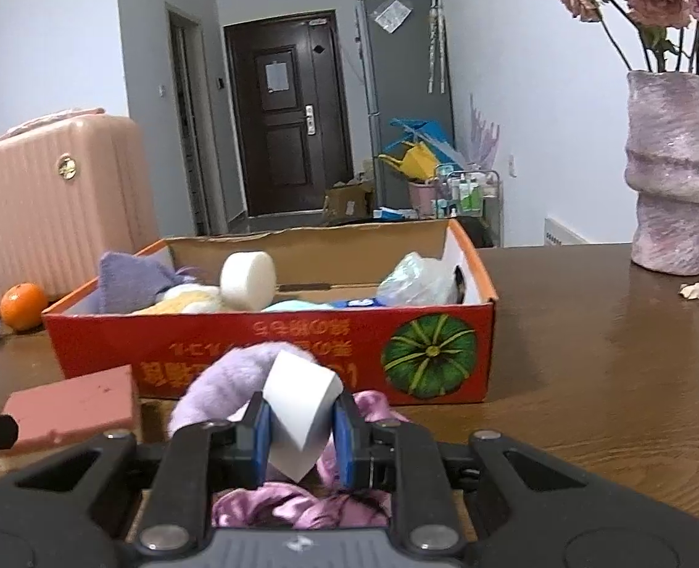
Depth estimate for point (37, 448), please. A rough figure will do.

~21 centimeters.

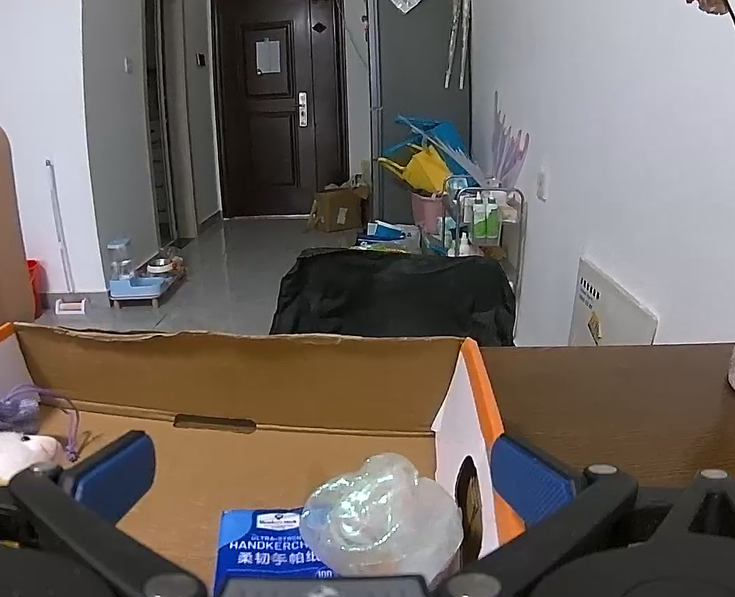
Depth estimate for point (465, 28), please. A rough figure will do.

~249 centimeters.

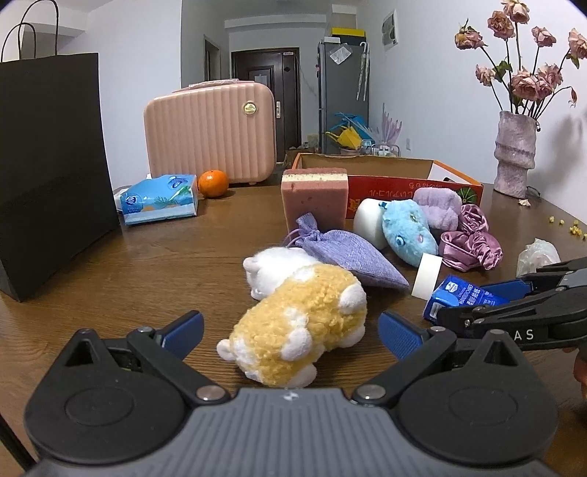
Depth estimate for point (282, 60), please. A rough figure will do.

~391 centimeters.

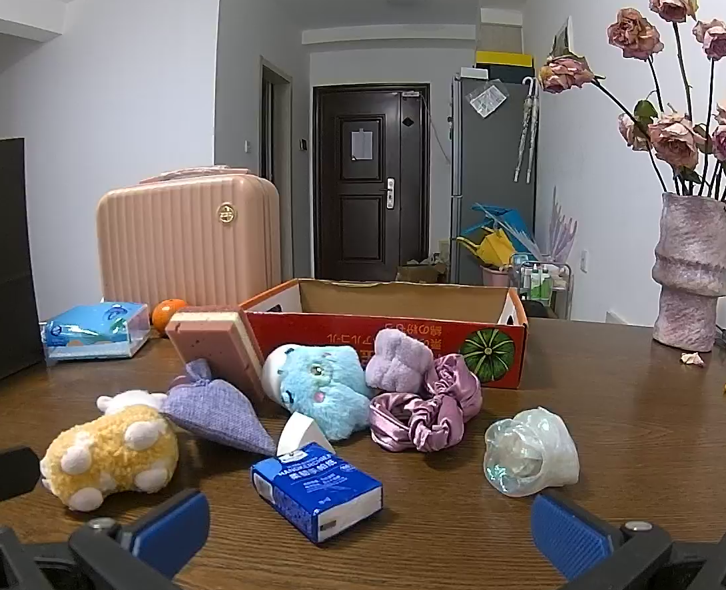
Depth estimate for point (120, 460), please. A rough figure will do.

~29 centimeters.

